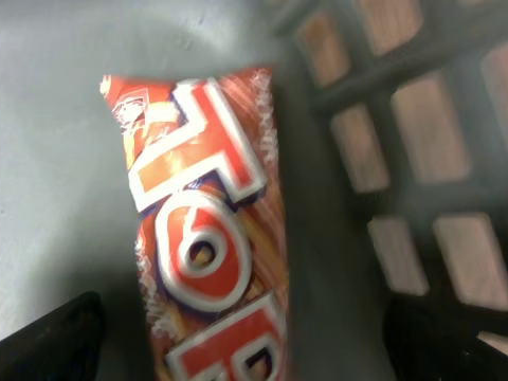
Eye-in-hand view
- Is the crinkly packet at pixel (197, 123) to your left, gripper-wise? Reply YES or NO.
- YES
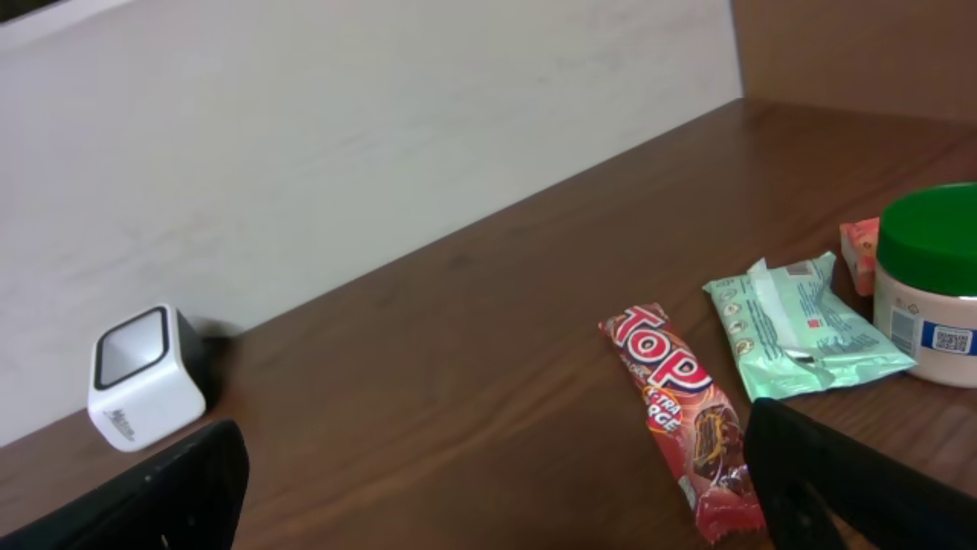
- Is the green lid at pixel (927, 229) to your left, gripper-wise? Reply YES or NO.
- NO
